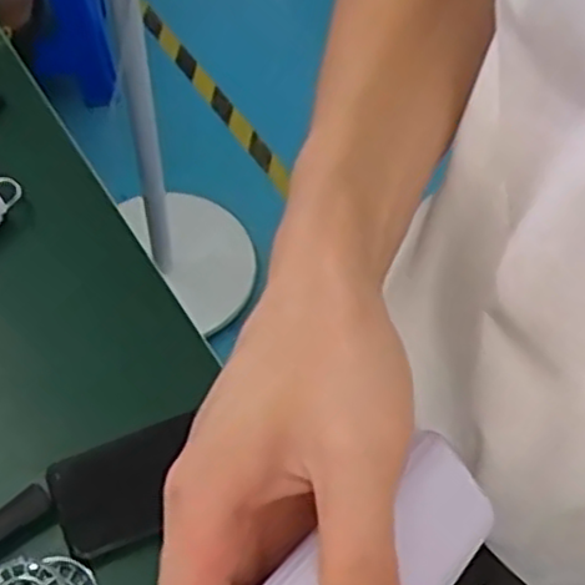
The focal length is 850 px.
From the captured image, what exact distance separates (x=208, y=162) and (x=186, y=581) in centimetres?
169.6

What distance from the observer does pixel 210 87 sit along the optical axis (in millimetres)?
1944

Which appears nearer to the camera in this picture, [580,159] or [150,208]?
[580,159]

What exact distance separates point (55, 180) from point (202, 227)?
2.962ft

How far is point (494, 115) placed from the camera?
1.084 ft

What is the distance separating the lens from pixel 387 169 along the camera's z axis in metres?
0.317

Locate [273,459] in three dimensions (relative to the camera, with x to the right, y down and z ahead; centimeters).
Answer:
(-0.5, 4.6, 23.0)

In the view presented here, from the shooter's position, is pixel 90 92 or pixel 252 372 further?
pixel 90 92

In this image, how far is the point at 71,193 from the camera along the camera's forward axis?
28.49 inches

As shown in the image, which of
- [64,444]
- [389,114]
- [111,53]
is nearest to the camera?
[389,114]

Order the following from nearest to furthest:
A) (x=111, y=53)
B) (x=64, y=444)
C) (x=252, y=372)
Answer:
(x=252, y=372) → (x=64, y=444) → (x=111, y=53)

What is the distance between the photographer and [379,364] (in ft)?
0.767

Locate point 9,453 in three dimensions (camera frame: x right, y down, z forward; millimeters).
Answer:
(-209, 119, 605)

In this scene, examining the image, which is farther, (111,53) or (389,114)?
(111,53)

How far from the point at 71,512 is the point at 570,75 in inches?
17.87

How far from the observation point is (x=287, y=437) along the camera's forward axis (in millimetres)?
229

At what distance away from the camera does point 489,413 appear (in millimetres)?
303

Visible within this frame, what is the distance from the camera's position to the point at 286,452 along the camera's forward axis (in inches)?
9.05

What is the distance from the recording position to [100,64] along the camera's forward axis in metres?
1.863

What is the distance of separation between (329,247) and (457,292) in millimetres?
91

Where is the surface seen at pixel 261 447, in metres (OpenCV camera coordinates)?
(-0.009, 0.042, 0.230)

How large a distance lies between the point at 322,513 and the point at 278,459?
20mm

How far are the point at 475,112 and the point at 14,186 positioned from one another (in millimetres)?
507
